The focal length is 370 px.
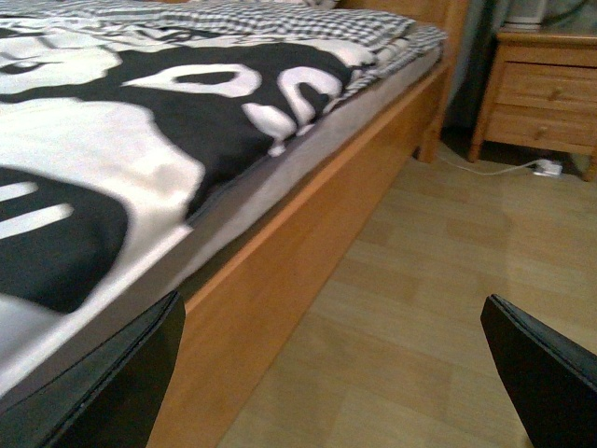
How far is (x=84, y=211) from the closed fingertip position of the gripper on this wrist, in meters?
0.150

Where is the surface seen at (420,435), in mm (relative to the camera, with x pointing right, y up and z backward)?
(192, -324, -580)

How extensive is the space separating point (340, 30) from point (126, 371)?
2.558 ft

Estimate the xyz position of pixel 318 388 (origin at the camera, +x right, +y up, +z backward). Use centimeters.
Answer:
(3.5, -27.4, -63.8)

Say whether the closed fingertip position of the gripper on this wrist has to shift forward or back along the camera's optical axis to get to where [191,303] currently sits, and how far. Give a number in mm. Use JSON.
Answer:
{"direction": "forward", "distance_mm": 90}

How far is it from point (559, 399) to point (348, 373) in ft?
2.089

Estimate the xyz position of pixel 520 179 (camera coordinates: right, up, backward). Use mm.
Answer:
(774, 173, -1283)

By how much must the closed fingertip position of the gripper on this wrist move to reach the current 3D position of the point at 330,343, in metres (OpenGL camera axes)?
(0.054, -0.198, -0.619)

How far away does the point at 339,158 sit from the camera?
23.78 inches

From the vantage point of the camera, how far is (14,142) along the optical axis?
0.230m

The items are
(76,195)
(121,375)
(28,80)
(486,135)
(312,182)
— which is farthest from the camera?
(486,135)

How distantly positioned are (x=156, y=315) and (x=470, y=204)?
1.189 metres

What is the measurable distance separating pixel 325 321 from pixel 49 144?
0.620 m

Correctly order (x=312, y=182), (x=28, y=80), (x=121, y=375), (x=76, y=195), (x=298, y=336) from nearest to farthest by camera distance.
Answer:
(x=121, y=375), (x=76, y=195), (x=28, y=80), (x=312, y=182), (x=298, y=336)

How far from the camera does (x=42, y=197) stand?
195mm

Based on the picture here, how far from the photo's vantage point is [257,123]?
32.8cm

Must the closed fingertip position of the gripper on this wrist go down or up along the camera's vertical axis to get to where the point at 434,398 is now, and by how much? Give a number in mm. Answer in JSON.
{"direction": "down", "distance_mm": 268}

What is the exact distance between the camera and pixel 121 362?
70mm

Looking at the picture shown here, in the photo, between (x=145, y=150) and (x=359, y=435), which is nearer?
(x=145, y=150)

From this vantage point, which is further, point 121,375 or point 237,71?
point 237,71

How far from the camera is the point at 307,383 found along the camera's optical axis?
0.644 meters

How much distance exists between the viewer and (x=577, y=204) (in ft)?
3.745

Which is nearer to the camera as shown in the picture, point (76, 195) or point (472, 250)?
point (76, 195)

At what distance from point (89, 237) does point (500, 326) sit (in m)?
0.180

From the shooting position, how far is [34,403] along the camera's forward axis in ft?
0.199

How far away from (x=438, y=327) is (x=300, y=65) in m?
0.581

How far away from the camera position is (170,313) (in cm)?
8.9
